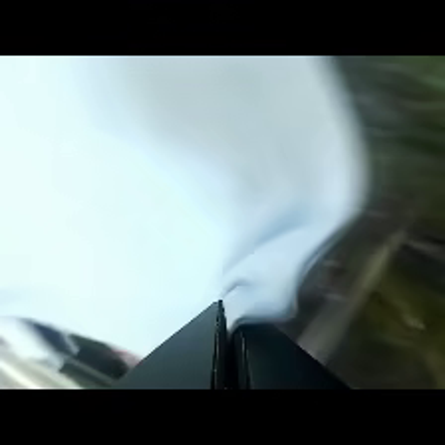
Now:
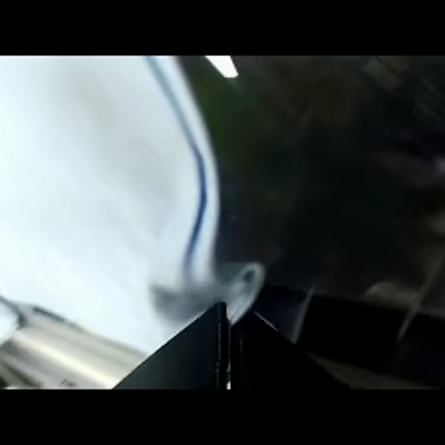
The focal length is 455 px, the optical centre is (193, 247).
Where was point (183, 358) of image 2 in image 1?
on the gripper
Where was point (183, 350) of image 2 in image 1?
on the gripper
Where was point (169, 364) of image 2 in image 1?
on the gripper
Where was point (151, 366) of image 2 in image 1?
on the gripper
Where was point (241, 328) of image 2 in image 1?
on the gripper
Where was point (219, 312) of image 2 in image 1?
on the gripper
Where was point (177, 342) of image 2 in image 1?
on the gripper
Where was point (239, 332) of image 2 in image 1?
on the gripper
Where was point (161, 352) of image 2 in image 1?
on the gripper
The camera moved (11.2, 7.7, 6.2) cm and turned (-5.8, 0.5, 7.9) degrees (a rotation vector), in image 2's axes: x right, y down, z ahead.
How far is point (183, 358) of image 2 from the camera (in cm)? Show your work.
Match in image 1: it moves with the camera, so can't triangulate
Depth ≈ 11.4 cm
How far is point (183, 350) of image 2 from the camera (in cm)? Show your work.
Match in image 1: it moves with the camera, so can't triangulate
Depth ≈ 12.0 cm
